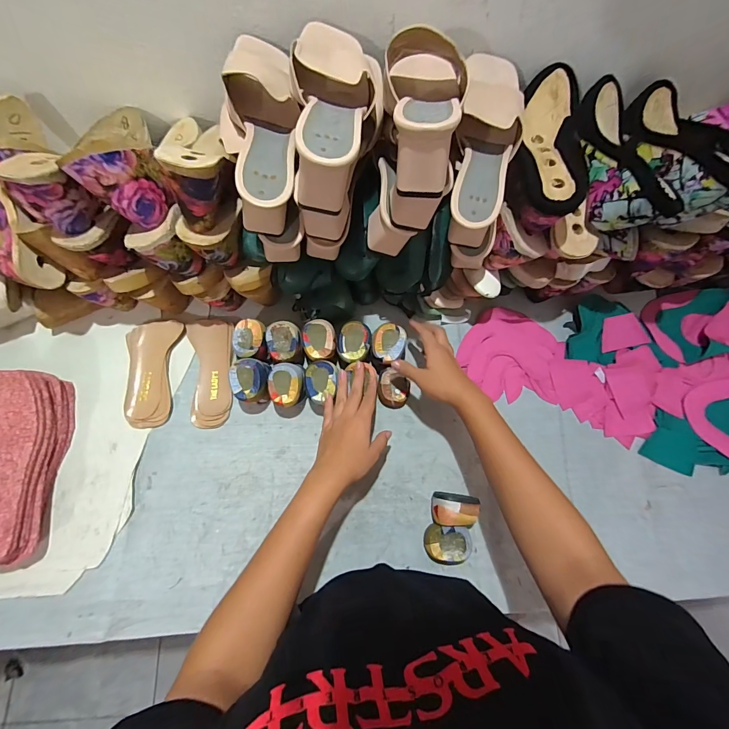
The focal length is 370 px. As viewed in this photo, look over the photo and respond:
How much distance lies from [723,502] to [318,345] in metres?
0.638

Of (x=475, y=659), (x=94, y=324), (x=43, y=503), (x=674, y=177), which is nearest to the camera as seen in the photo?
(x=475, y=659)

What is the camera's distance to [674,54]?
0.480 meters

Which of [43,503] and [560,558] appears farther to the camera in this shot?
[43,503]

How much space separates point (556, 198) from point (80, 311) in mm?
680

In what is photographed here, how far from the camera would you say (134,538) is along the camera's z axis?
1.657ft

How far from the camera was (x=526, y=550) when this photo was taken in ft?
1.212

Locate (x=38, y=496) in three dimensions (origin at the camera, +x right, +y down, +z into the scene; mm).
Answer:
(-431, 175, 487)

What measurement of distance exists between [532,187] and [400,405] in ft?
1.085

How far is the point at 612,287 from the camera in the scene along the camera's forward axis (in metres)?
0.623

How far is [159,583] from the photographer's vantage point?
49.0cm

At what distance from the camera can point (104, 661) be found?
107.2 centimetres

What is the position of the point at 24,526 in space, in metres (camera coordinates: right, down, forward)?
(-0.428, 0.204, 0.464)

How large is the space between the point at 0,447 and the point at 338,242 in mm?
505

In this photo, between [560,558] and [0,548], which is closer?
[560,558]

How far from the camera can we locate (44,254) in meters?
0.471

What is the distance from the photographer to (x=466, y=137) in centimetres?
45.9

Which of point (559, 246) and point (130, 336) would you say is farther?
point (130, 336)

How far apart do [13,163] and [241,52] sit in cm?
26.2

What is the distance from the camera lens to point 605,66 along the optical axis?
1.600 ft

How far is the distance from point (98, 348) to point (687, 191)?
0.816 metres

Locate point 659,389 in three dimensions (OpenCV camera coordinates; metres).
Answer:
(0.462, 0.039, 0.577)

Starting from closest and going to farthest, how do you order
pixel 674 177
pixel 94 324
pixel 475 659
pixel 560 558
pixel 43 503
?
1. pixel 475 659
2. pixel 560 558
3. pixel 674 177
4. pixel 43 503
5. pixel 94 324
